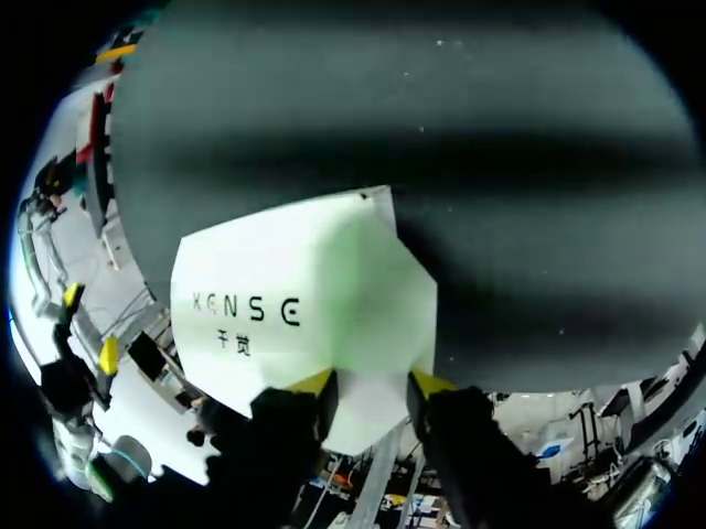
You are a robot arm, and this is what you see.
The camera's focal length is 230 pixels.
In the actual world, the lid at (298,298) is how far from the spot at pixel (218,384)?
Around 11.0 cm, point to point.
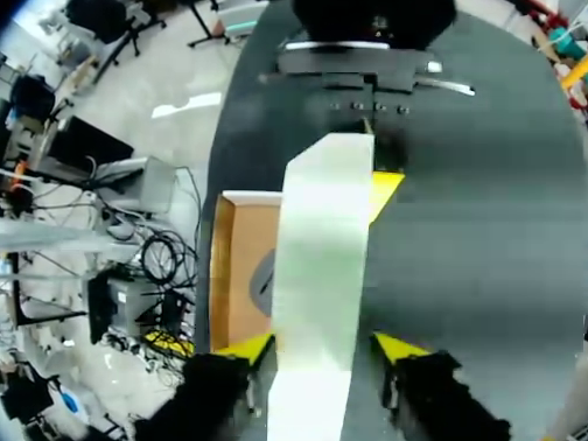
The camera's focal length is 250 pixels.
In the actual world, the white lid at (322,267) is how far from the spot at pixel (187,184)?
Around 110.9 cm, point to point.
